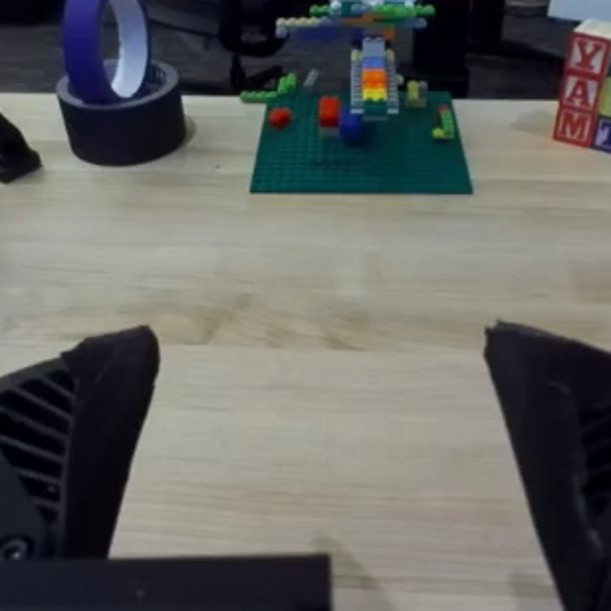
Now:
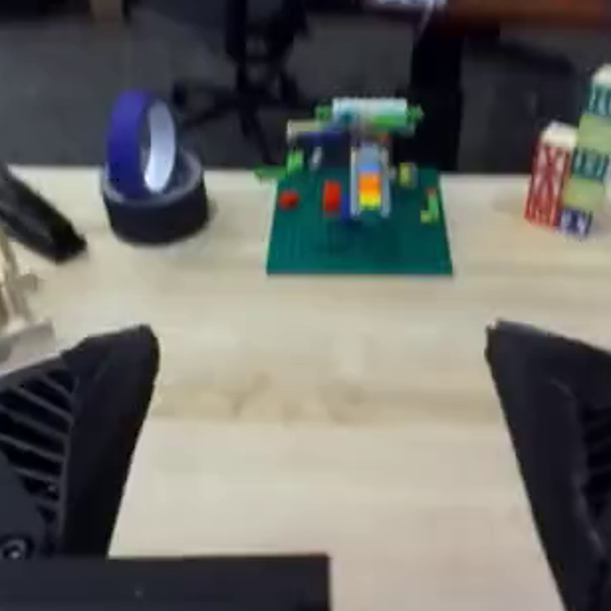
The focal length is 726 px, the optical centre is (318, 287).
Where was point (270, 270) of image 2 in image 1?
[256, 188]
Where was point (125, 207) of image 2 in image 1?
[84, 110]
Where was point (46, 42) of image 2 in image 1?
[38, 42]
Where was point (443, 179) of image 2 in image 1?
[456, 101]
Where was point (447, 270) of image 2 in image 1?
[465, 188]
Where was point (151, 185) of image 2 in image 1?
[118, 89]
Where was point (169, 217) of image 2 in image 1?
[137, 126]
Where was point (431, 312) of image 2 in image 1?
[447, 229]
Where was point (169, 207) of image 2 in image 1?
[136, 108]
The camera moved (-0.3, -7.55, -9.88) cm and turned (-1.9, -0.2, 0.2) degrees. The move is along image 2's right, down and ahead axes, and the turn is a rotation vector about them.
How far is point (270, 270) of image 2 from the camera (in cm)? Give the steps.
Same point in image 1: (256, 188)
Lens distortion: small
Without the rotation = (256, 188) rotated by (1.9, 0.2, -0.2) degrees = (258, 164)
Disparity in y = 164 − 270 = -106 px
Pixels from centre = 164 − 287 = -123 px
Depth = (focal length × move down − pixels from centre × move ahead) ÷ disparity = (726 × (-7.55) − (-123) × (-9.88)) ÷ (-106) = (-5481.3 − 1215.24) ÷ (-106) = -6696.54 ÷ (-106) = 63.2 cm
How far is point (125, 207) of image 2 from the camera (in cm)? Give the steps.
Same point in image 1: (84, 110)
Lens distortion: small
Without the rotation = (84, 110) rotated by (1.9, 0.2, -0.2) degrees = (84, 85)
Disparity in y = 85 − 207 = -122 px
Pixels from centre = 85 − 287 = -202 px
Depth = (focal length × move down − pixels from centre × move ahead) ÷ disparity = (726 × (-7.55) − (-202) × (-9.88)) ÷ (-122) = (-5481.3 − 1995.76) ÷ (-122) = -7477.06 ÷ (-122) = 61.3 cm
